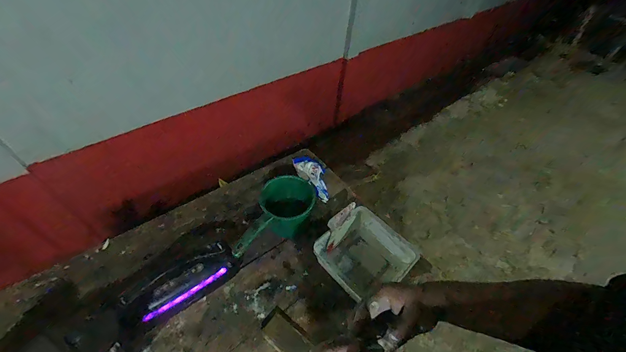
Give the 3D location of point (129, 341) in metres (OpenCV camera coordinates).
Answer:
(-0.369, 0.334, 0.548)

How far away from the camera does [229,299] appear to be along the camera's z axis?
61.5 centimetres

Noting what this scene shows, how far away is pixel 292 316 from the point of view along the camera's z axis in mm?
610

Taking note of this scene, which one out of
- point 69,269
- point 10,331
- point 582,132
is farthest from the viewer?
point 69,269

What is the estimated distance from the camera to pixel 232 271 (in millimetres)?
598

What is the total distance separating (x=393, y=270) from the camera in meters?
0.680

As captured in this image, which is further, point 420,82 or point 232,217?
point 232,217

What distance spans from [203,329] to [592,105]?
0.776m

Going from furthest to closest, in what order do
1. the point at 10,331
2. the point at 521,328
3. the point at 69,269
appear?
the point at 69,269, the point at 10,331, the point at 521,328

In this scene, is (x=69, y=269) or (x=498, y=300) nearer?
(x=498, y=300)

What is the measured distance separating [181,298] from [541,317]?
585mm

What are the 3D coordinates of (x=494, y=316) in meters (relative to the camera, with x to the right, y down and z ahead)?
(0.241, 0.186, 0.360)

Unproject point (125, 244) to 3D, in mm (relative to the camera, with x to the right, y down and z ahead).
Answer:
(-476, 175, 690)

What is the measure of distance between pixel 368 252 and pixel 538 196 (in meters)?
0.399

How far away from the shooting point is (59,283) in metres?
0.626

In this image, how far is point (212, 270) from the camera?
0.576 meters

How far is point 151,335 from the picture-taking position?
565 millimetres

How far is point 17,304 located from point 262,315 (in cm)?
52.9

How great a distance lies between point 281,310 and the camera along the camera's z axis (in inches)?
24.08

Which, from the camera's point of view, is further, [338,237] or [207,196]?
[207,196]

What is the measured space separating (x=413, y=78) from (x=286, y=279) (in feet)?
1.694

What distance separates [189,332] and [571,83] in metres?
0.772

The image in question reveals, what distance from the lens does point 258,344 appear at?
55.7 centimetres
